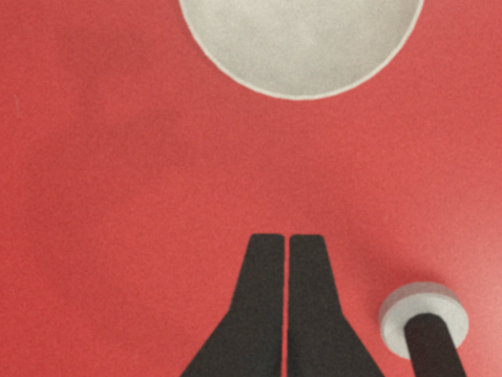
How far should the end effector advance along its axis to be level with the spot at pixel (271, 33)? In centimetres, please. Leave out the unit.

30.1

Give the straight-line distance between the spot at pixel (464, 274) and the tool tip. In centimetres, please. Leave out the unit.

42.5

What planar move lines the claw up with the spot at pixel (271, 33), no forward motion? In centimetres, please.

1.7 to the left, 0.5 up

